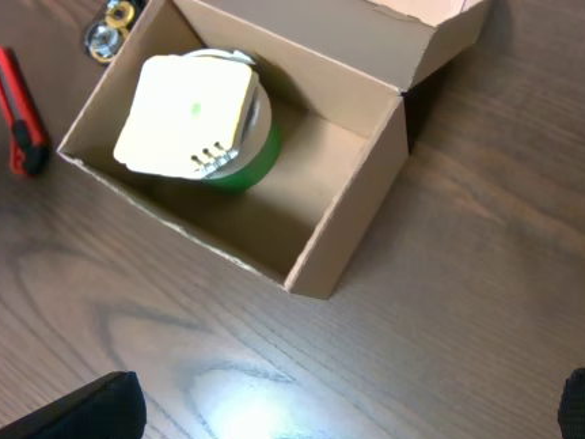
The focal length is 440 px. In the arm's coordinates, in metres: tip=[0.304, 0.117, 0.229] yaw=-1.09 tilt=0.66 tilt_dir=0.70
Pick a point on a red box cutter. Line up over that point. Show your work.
Red box cutter: pixel (29, 158)
Where the gripper would land: (404, 357)
Error right in the picture ~ -0.339 m
Error up in the picture ~ 0.176 m
Picture right, in the arm's axes = (cos(yaw), sin(yaw)) = (cos(-1.09), sin(-1.09)) = (0.462, -0.887)
Picture up, in the arm's axes = (-sin(yaw), cos(yaw)) = (0.887, 0.462)
Move = error right * picture right + error up * picture up = -0.339 * (0.462, -0.887) + 0.176 * (0.887, 0.462) = (-0.001, 0.382) m
New position = tip + move = (0.304, 0.117) + (-0.001, 0.382) = (0.303, 0.499) m
Distance to move = sqrt((-0.001)**2 + 0.382**2) = 0.382 m
Lined up before the move (within 0.02 m)? 0.382 >= 0.02, so no
